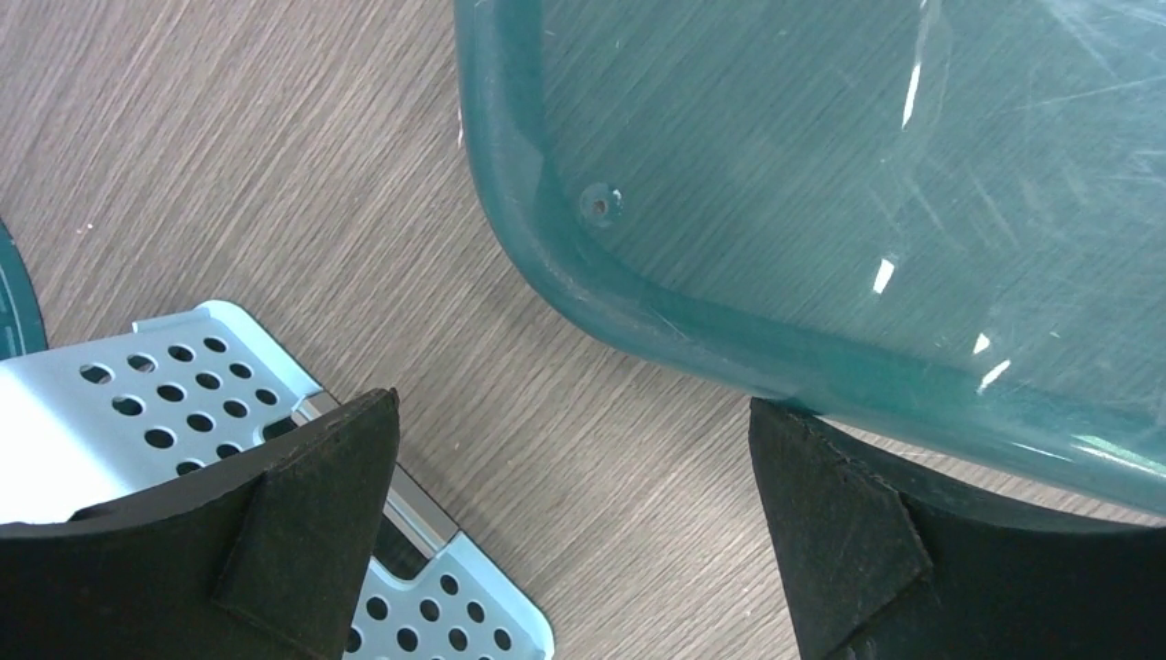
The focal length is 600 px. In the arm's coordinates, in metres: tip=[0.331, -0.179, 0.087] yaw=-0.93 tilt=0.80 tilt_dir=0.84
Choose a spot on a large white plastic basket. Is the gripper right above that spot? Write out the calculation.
Large white plastic basket: pixel (143, 404)
Going straight down, the gripper lands at: (614, 364)
Offset right in the image ≈ -0.146 m
Offset up in the image ≈ -0.008 m
Image right, in the arm's axes = (cos(yaw), sin(yaw)) = (cos(-0.93), sin(-0.93)) = (0.598, -0.802)
Image up, in the arm's axes = (-sin(yaw), cos(yaw)) = (0.802, 0.598)
Move = offset right · image right + offset up · image up = -0.146 · (0.598, -0.802) + (-0.008) · (0.802, 0.598) = (-0.094, 0.112) m
New position = tip + move = (0.331, -0.179) + (-0.094, 0.112) = (0.237, -0.067) m
Length of the move = √((-0.094)² + 0.112²) = 0.146 m
Lined up (within 0.02 m)? 0.146 ≥ 0.02, so no
